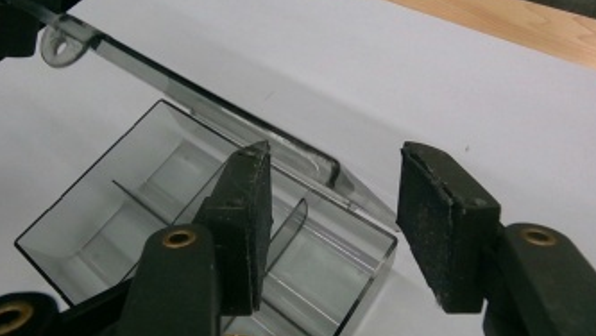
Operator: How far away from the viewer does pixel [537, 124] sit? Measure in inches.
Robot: 10.0in, roughly.
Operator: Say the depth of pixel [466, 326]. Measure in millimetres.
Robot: 203mm.
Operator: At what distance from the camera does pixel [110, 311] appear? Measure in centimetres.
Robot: About 6.5cm.
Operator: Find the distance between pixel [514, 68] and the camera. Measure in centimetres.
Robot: The camera is 27.9cm from pixel [514, 68].
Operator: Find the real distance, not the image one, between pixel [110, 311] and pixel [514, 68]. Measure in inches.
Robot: It comes to 11.9in.
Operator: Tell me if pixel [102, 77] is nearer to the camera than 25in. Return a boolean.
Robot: true
